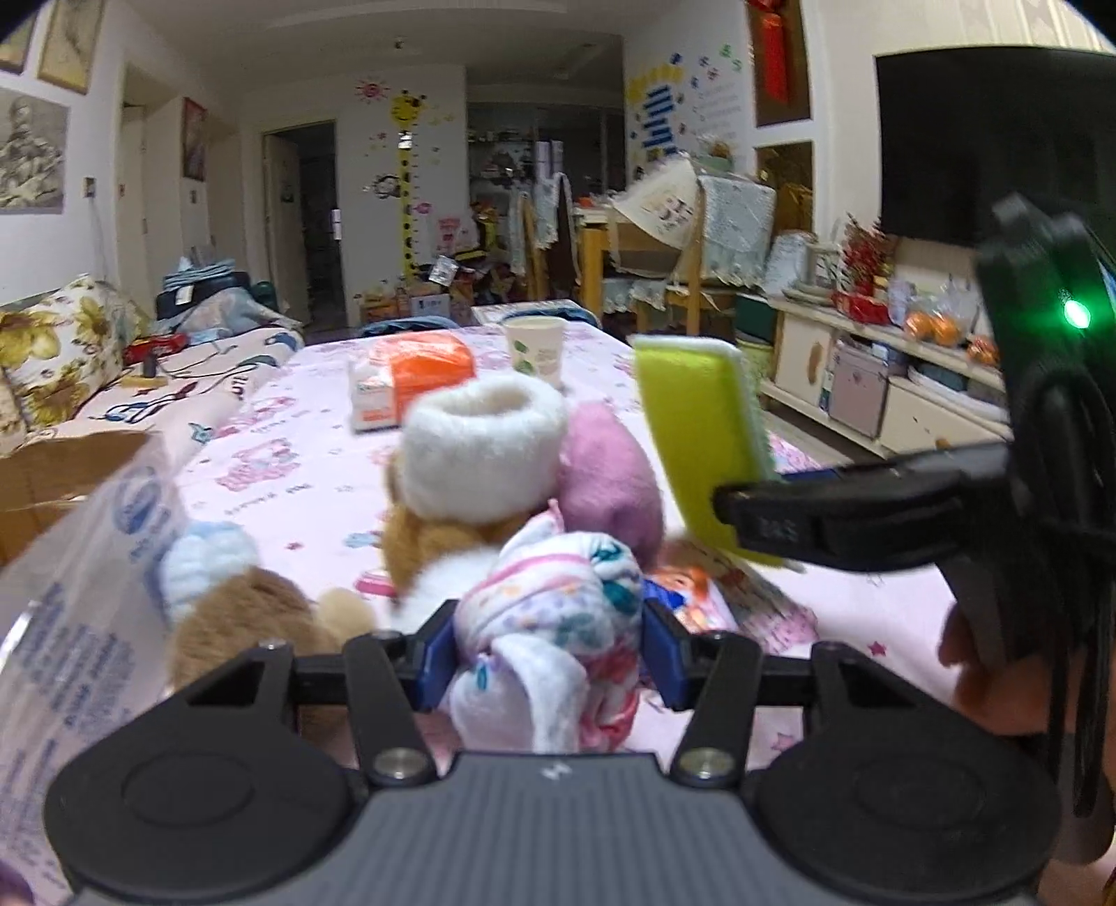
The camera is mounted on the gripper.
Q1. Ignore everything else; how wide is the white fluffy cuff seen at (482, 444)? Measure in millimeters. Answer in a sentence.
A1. The estimated width of the white fluffy cuff seen at (482, 444) is 57 millimeters.

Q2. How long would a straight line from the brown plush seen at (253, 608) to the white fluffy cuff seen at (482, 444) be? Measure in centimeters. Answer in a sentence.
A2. Taking depth into account, the brown plush seen at (253, 608) and the white fluffy cuff seen at (482, 444) are 9.2 centimeters apart.

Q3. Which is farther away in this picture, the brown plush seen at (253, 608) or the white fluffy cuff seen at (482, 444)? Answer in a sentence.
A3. Between the white fluffy cuff seen at (482, 444) and the brown plush seen at (253, 608), the one that lies farther from the camera is the white fluffy cuff.

